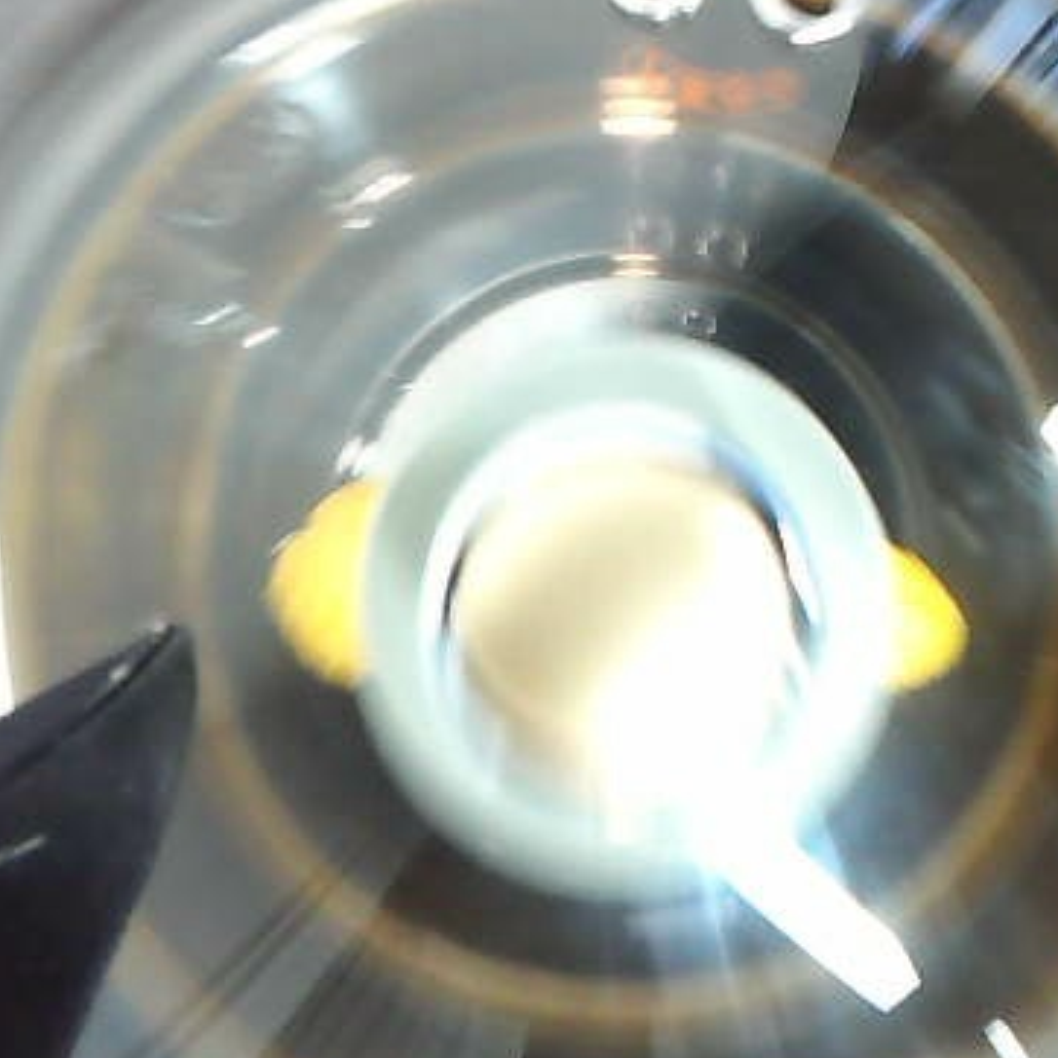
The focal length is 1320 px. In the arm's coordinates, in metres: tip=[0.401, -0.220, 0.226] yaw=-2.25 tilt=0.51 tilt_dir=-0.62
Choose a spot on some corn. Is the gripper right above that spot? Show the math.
Corn: pixel (317, 583)
Where the gripper would land: (650, 655)
Offset right in the picture ≈ -0.069 m
Offset up in the picture ≈ 0.010 m
Picture right, in the arm's axes = (cos(yaw), sin(yaw)) = (cos(-2.25), sin(-2.25)) = (-0.628, -0.778)
Picture up, in the arm's axes = (-sin(yaw), cos(yaw)) = (0.778, -0.628)
Move = offset right * picture right + offset up * picture up = -0.069 * (-0.628, -0.778) + 0.010 * (0.778, -0.628) = (0.051, 0.047) m
Goal = tip + move = (0.401, -0.220) + (0.051, 0.047) = (0.452, -0.173) m
Length of the move = sqrt(0.051^2 + 0.047^2) = 0.069 m
Lined up (within 0.02 m)? 0.069 >= 0.02, so no
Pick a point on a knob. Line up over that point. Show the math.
Knob: pixel (626, 632)
Where the gripper would land: (650, 655)
Offset right in the picture ≈ -0.002 m
Offset up in the picture ≈ 0.002 m
Picture right, in the arm's axes = (cos(yaw), sin(yaw)) = (cos(-2.25), sin(-2.25)) = (-0.628, -0.778)
Picture up, in the arm's axes = (-sin(yaw), cos(yaw)) = (0.778, -0.628)
Move = offset right * picture right + offset up * picture up = -0.002 * (-0.628, -0.778) + 0.002 * (0.778, -0.628) = (0.003, 0.000) m
Goal = tip + move = (0.401, -0.220) + (0.003, 0.000) = (0.404, -0.220) m
Length of the move = sqrt(0.003^2 + 0.000^2) = 0.003 m
Lined up already (within 0.02 m)? 0.003 < 0.02, so yes
